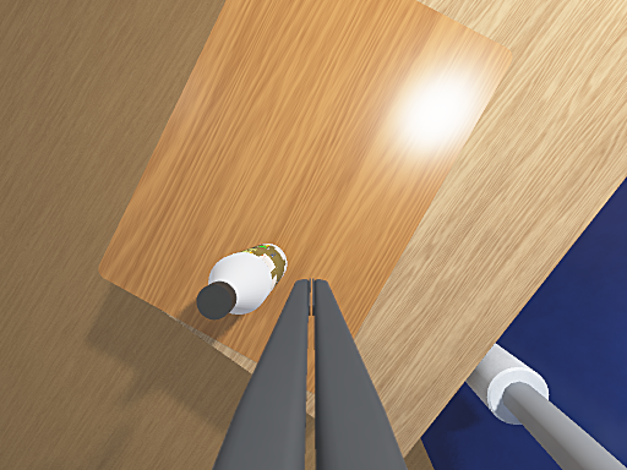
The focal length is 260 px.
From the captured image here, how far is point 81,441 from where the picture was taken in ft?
3.78

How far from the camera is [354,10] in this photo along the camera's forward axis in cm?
38.6

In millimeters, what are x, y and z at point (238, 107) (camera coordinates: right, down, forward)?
(-117, -199, 402)

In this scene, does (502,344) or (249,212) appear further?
(502,344)

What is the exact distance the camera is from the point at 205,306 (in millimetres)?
217

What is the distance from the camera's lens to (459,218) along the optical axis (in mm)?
397

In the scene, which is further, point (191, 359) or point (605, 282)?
point (191, 359)

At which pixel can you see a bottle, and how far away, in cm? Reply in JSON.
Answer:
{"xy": [241, 282], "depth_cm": 24.5}

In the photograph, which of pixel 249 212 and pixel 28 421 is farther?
pixel 28 421

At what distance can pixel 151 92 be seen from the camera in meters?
1.05

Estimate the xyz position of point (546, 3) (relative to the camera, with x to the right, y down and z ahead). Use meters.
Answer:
(0.339, -0.337, 0.375)

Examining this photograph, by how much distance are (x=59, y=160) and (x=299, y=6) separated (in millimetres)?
1259

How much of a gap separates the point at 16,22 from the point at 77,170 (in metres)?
0.65

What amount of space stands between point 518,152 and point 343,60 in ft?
0.98

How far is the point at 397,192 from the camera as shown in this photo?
39.8 centimetres

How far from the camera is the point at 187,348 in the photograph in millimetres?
1106

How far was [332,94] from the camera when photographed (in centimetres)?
39.4

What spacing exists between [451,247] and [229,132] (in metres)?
0.39
